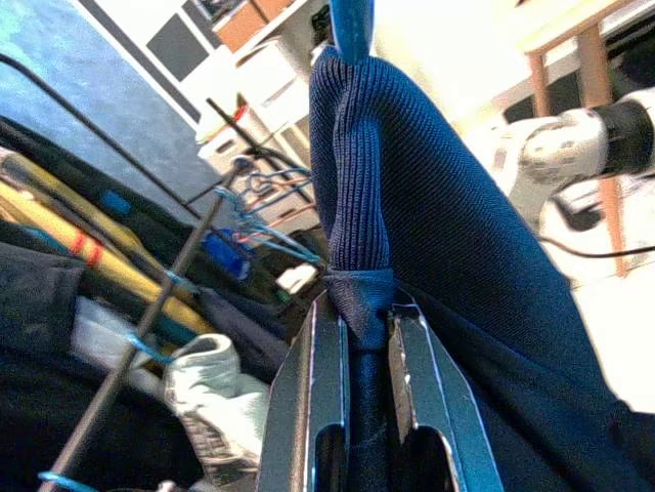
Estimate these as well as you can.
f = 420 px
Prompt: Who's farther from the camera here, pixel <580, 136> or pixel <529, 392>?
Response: pixel <580, 136>

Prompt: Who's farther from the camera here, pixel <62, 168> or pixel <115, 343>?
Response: pixel <62, 168>

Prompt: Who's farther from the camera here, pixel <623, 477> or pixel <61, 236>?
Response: pixel <61, 236>

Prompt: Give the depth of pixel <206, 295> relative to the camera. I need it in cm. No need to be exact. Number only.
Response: 65

